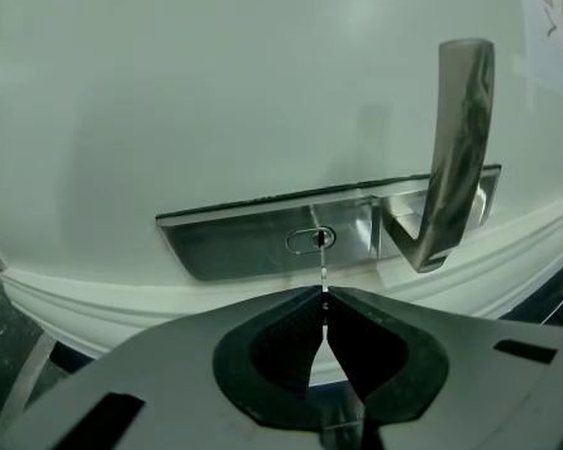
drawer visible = Nope.
true distance the thin key located at 323,269 to the surface at 256,154 (cm) = 10.6
sensor-to-plate located at 242,243 distance (cm) = 14.9
handle (x, y) = 458,159
